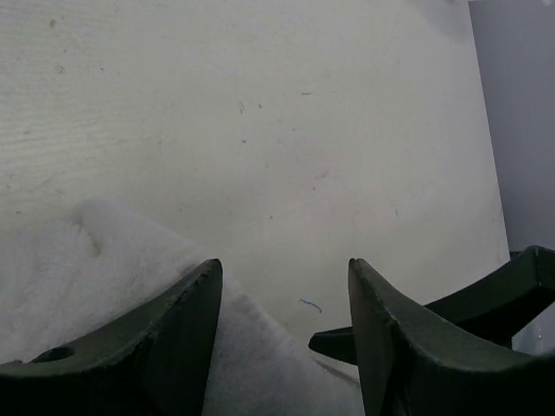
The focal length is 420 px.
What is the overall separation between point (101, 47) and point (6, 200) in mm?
78

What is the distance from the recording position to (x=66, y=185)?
0.573ft

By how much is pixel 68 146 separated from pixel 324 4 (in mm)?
220

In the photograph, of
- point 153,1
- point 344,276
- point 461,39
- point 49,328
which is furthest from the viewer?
point 461,39

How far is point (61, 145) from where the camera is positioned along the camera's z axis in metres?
0.174

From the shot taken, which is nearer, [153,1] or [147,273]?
[147,273]

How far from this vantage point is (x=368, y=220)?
32.9 centimetres

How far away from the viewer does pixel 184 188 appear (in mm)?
213

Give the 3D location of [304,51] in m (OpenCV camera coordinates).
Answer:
(0.019, -0.110, 0.287)

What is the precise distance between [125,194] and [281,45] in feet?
0.483

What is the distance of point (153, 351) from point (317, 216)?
0.210m

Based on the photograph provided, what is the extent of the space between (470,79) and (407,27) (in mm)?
172

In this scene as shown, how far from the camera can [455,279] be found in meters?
0.445

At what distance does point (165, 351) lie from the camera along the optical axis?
3.53 inches

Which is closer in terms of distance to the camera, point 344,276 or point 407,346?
point 407,346

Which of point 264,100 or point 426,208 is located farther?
point 426,208

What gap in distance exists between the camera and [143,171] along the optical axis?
19.8cm

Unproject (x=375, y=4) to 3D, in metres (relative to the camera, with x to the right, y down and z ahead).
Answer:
(0.088, -0.183, 0.362)

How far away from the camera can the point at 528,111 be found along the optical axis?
58.0 centimetres

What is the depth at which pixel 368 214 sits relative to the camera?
330 millimetres

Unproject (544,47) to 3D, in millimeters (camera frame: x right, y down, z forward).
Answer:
(375, -226, 545)

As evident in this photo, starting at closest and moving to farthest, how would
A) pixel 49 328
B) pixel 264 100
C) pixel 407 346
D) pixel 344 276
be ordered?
pixel 407 346 → pixel 49 328 → pixel 264 100 → pixel 344 276

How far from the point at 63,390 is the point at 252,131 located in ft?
0.680
